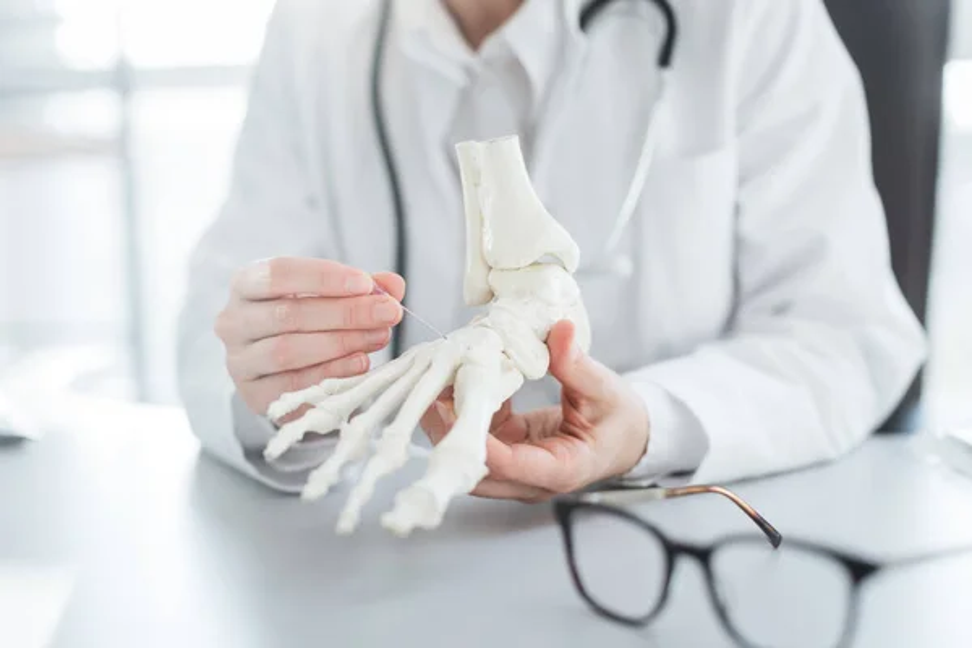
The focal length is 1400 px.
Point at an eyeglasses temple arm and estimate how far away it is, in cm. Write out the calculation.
Pixel: (682, 493)
Endpoints: (585, 493), (781, 535)
Apparent size = √((781 - 585)² + (535 - 493)²) = 200 px
Physical size ≈ 9.2 cm
Depth = focal length · physical size / apparent size = 1400 · 9.2 / 200 = 64.4 cm
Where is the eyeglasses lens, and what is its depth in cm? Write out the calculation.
Pixel: (618, 562)
Endpoints: (580, 509), (653, 611)
Apparent size = √((653 - 580)² + (611 - 509)²) = 125 px
Physical size ≈ 5.5 cm
Depth = focal length · physical size / apparent size = 1400 · 5.5 / 125 = 61.6 cm
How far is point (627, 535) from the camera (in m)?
0.610
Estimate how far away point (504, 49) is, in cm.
84.9
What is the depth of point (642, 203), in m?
0.853
